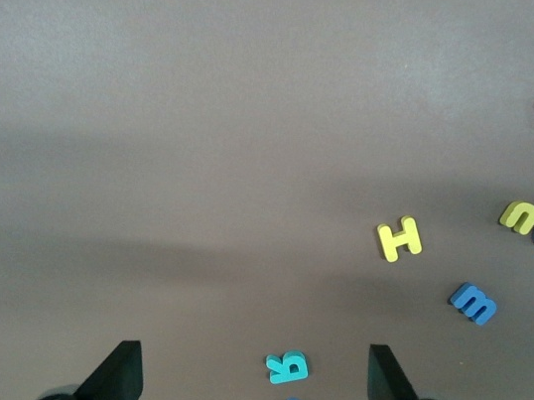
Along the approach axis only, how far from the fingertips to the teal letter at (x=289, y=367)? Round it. 17 centimetres
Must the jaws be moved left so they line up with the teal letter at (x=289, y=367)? no
